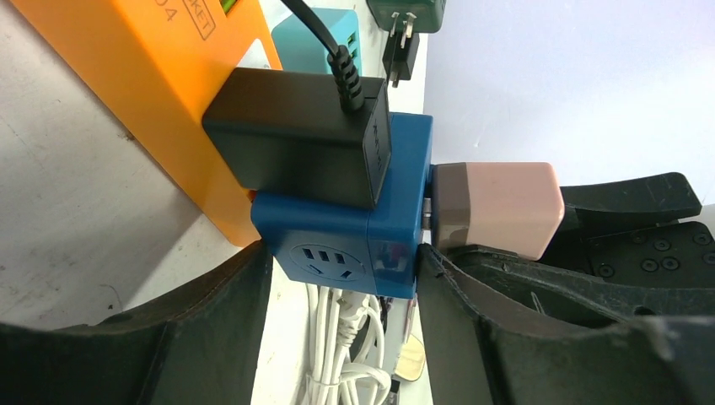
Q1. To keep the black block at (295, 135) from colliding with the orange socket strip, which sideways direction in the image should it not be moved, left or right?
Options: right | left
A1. left

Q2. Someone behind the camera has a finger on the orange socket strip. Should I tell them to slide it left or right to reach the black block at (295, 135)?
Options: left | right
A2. right

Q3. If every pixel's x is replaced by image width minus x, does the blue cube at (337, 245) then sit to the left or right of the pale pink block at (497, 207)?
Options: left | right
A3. right

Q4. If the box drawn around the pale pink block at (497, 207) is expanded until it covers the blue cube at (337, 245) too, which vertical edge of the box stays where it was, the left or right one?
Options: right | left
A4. right

